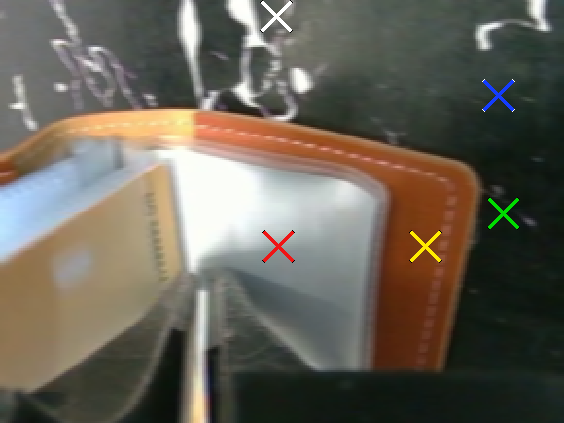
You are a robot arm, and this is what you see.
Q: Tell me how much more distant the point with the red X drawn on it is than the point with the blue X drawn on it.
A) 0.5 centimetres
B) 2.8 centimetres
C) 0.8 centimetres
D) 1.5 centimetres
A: B)
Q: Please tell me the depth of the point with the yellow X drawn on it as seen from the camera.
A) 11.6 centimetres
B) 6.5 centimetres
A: A)
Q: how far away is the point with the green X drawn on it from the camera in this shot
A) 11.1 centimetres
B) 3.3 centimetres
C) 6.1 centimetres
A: A)
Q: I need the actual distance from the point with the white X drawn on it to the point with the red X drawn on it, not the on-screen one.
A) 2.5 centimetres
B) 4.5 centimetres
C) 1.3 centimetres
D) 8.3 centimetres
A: B)
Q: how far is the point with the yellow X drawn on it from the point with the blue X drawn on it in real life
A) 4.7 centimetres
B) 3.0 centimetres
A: B)
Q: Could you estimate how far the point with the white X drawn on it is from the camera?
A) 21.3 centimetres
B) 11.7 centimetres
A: B)
